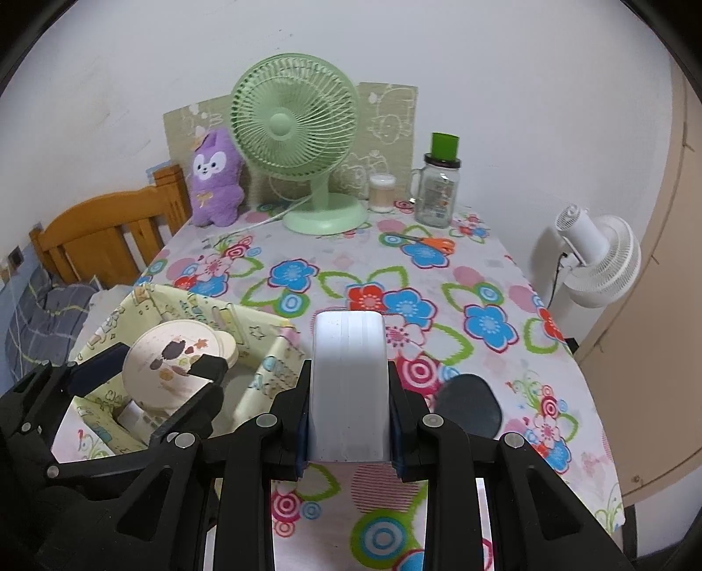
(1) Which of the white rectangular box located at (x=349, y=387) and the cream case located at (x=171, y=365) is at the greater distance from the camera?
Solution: cream case
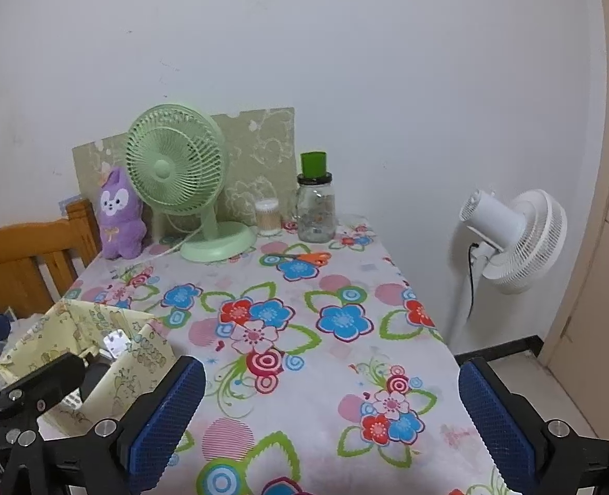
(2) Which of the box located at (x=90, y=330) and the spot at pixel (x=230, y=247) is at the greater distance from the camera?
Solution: spot at pixel (x=230, y=247)
